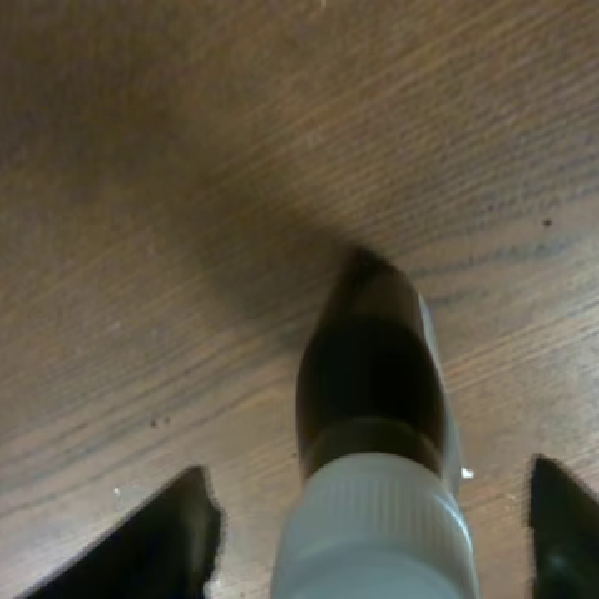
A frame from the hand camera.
What side-to-side motion aligns the claw with the white ribbed cap in cm?
Right 0.4 centimeters
